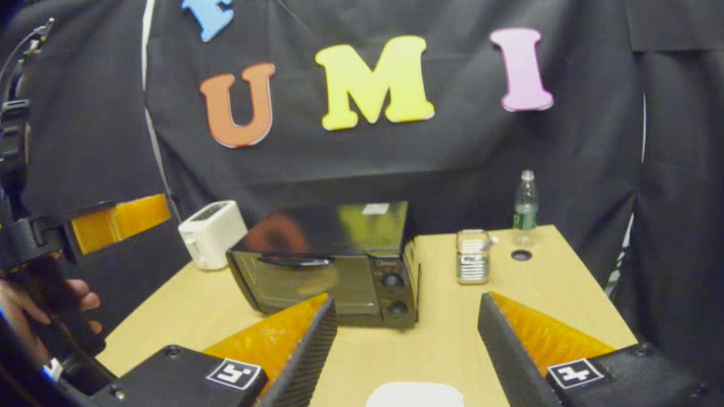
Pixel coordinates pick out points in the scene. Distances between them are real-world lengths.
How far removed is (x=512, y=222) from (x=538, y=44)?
66.0cm

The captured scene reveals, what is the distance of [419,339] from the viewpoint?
47.7cm

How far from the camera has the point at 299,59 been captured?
2.714 feet

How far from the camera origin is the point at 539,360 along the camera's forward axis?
74mm

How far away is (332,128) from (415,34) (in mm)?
422

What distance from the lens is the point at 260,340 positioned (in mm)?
103

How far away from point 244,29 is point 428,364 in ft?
3.854

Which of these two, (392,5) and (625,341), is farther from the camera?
(392,5)

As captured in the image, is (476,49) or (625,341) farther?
(476,49)

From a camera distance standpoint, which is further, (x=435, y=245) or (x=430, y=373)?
(x=435, y=245)

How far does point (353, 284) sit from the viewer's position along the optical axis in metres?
0.485

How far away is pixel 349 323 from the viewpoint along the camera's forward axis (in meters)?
0.536

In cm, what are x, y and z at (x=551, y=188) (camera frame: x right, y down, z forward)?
(60.1, -4.7, 81.3)

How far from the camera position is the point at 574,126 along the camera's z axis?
0.731 meters

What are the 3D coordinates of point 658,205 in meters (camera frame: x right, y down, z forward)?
(0.950, 0.030, 0.600)

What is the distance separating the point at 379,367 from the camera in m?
0.429

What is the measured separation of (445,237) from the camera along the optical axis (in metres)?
0.799

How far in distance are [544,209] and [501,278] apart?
0.422m

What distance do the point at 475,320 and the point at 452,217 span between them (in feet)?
1.555

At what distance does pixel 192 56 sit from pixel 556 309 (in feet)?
4.458

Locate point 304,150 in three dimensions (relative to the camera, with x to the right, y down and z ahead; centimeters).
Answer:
(-18.9, -19.0, 93.7)
